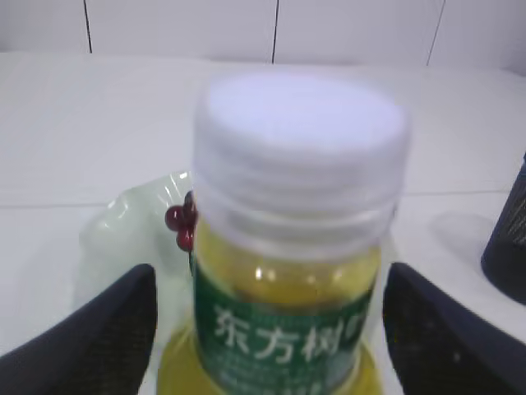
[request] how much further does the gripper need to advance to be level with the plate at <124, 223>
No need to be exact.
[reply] Approximately 170mm.
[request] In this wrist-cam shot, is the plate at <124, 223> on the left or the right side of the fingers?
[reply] I'm going with left.
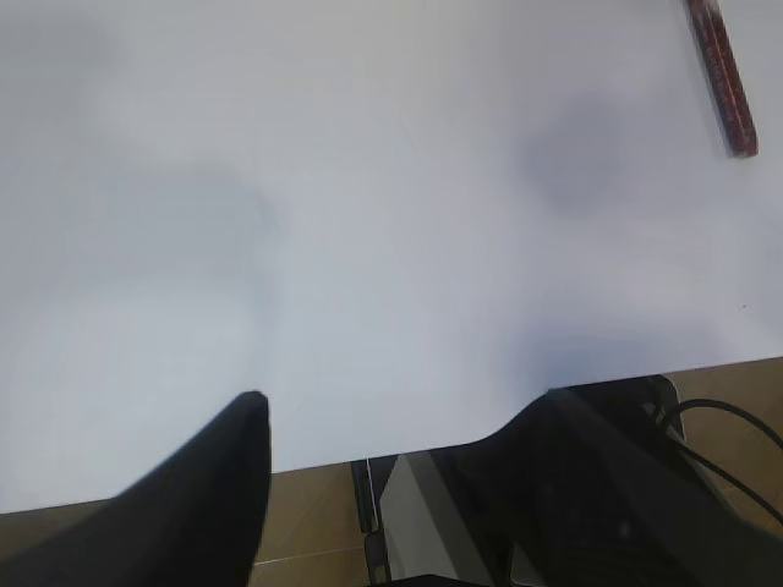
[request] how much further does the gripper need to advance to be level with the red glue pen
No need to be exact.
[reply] Approximately 278mm.
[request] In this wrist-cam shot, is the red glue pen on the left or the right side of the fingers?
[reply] I'm going with right.
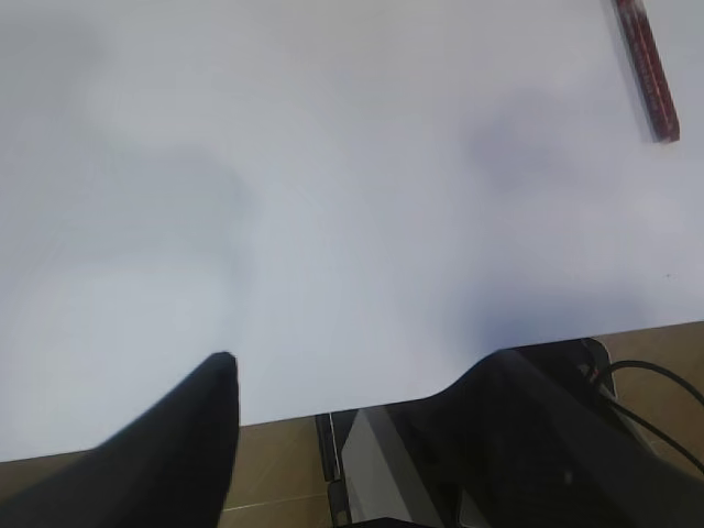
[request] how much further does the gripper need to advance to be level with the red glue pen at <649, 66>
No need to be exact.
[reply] Approximately 279mm.
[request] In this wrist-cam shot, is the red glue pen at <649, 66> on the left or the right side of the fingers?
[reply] I'm going with right.
